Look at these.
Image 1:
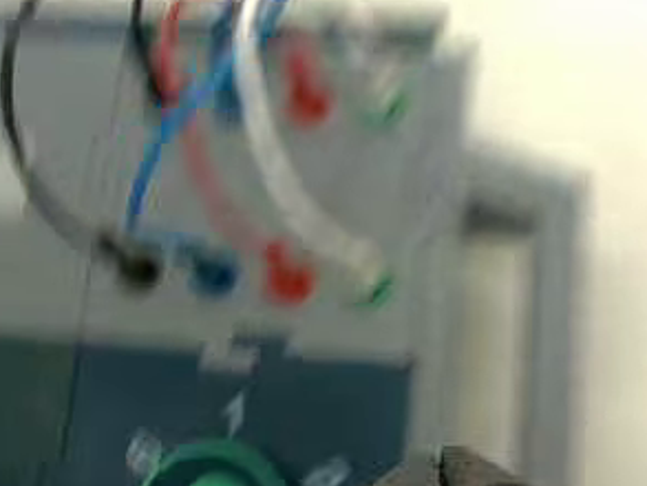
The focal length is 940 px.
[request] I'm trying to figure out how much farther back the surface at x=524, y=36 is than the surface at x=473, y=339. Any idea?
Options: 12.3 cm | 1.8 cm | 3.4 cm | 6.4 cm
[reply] 6.4 cm
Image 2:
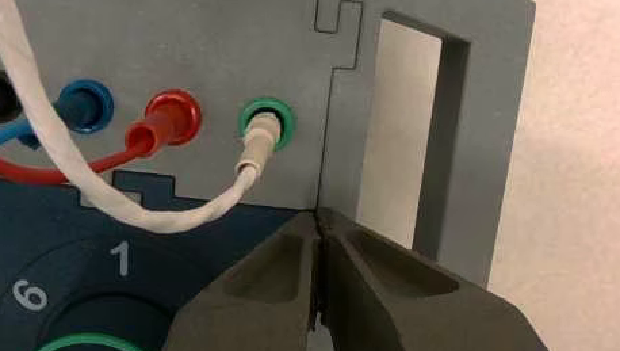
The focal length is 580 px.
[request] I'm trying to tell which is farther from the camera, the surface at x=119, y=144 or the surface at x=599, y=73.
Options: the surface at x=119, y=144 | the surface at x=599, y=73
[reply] the surface at x=599, y=73
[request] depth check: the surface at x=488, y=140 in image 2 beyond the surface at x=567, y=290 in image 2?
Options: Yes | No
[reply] No
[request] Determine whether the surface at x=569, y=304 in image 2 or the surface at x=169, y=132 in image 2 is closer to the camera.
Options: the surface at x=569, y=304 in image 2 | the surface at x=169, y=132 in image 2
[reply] the surface at x=169, y=132 in image 2
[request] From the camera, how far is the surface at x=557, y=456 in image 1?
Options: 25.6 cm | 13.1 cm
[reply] 25.6 cm
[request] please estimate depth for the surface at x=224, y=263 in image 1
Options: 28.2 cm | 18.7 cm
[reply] 28.2 cm
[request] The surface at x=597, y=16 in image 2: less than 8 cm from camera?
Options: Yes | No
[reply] No
